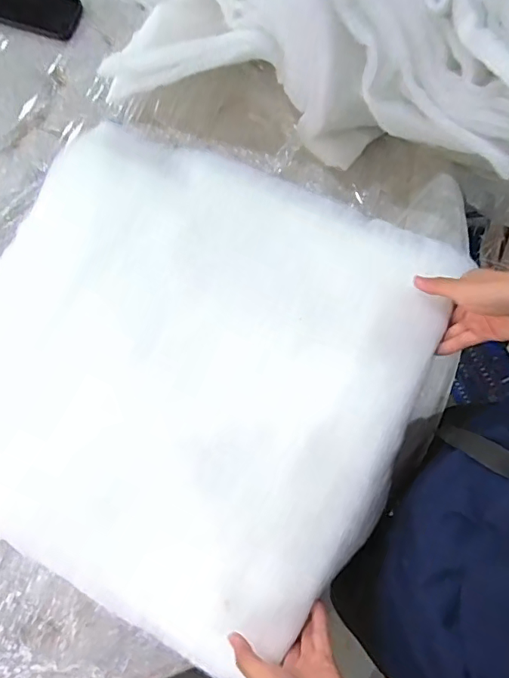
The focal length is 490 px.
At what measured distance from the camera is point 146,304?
1.839 feet

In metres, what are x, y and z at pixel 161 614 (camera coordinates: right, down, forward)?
(-0.096, 0.287, 0.498)

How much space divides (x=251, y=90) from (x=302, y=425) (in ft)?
1.65

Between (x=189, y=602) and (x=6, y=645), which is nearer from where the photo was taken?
(x=189, y=602)

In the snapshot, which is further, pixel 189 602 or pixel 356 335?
pixel 356 335

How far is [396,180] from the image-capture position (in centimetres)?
71.0

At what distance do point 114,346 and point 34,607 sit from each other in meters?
0.33

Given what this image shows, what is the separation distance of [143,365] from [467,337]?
1.214 feet

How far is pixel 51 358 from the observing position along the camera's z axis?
541 mm

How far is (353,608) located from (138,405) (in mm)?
369

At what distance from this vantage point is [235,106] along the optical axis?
0.73m

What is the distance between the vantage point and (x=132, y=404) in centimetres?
54.0

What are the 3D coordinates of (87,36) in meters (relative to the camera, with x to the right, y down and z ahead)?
(-0.259, -0.467, 0.770)

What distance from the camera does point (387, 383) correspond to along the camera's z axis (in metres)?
0.55

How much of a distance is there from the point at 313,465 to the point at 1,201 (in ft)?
1.84

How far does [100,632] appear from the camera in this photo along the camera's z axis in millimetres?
576

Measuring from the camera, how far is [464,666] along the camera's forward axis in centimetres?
37.1

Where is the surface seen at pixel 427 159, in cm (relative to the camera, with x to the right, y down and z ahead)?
(25.0, -25.8, 71.5)

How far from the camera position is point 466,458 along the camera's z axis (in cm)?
46.9

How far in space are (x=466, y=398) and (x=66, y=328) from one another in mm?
1178
